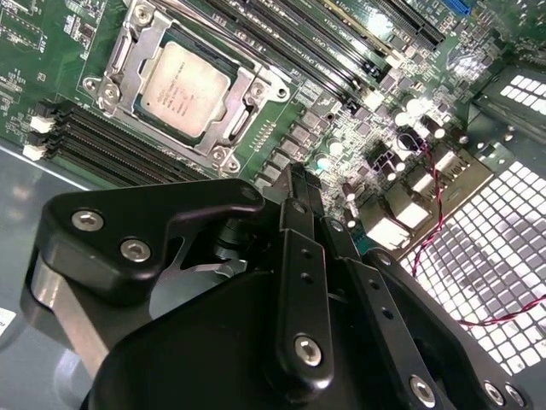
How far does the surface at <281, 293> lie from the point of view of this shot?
7.7cm
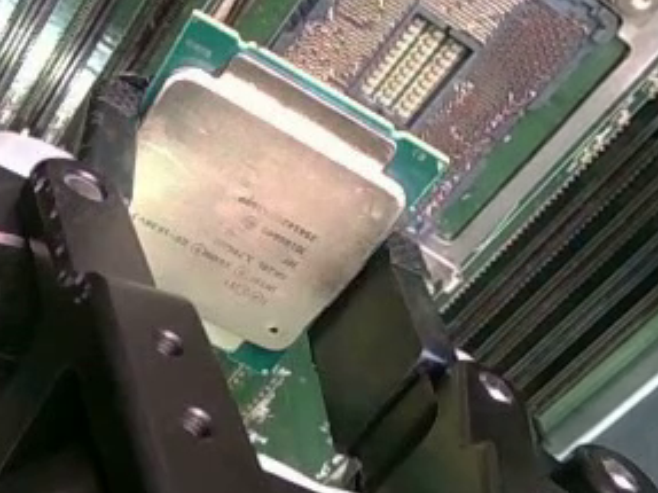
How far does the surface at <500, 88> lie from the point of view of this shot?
18.3cm
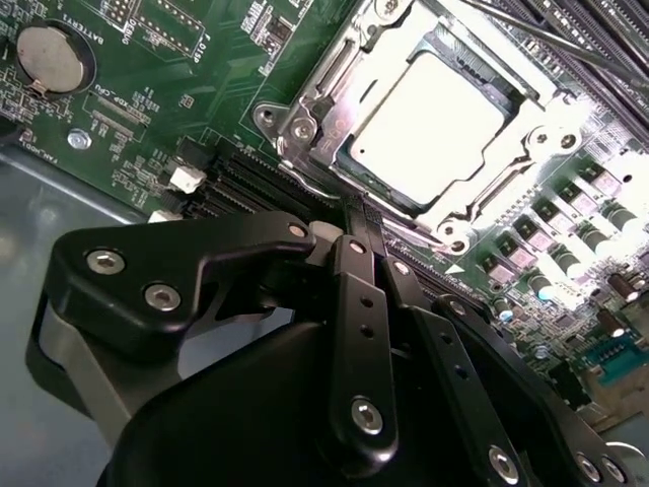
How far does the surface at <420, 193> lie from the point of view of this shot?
14.9cm
